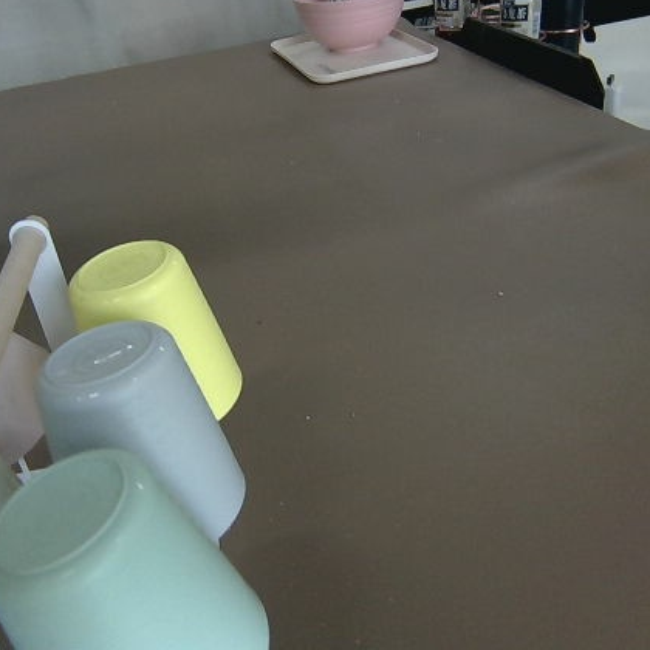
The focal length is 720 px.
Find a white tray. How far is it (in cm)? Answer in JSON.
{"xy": [322, 65], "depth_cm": 119.4}
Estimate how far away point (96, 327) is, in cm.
33.1
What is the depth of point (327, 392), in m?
0.493
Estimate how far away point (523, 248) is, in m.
0.617
